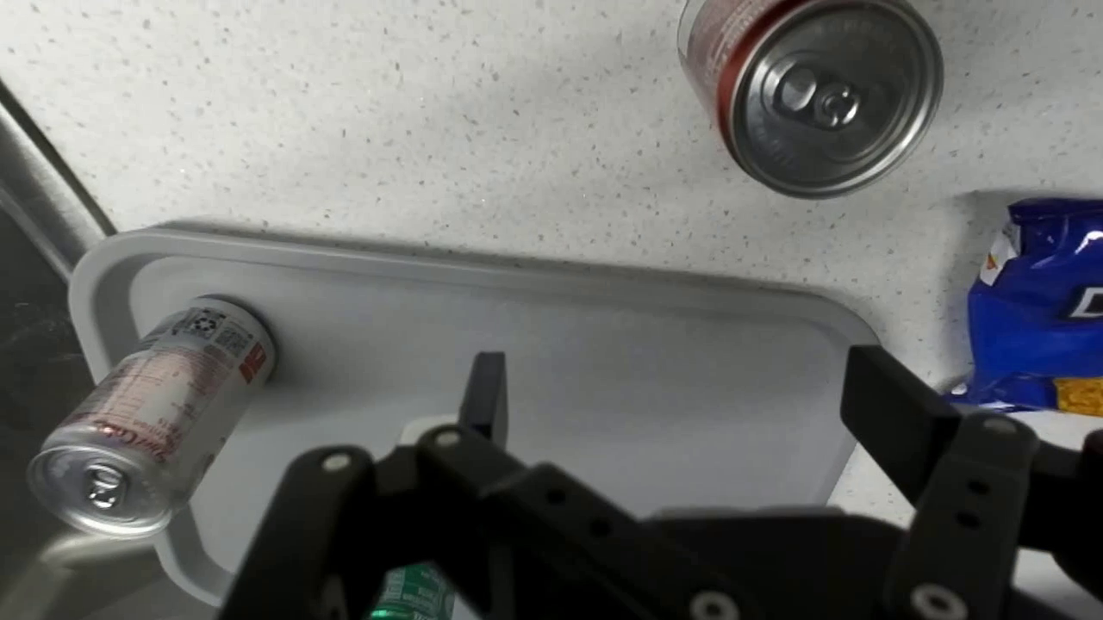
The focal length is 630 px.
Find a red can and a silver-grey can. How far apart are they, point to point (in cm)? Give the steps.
Red can: pixel (827, 95), depth ≈ 16.5 cm
Silver-grey can: pixel (171, 405), depth ≈ 26.1 cm
Offset in the image plane ≈ 25.0 cm
Depth offset = 26.1 - 16.5 = 9.6 cm
Total distance = sqrt(offset in the image plane^2 + depth offset^2) = sqrt(25.0^2 + 9.6^2) = 26.8 cm
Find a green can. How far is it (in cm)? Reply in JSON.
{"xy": [415, 591], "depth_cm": 31.7}
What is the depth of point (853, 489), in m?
0.394
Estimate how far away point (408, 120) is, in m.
0.277
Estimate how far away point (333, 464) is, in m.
0.106
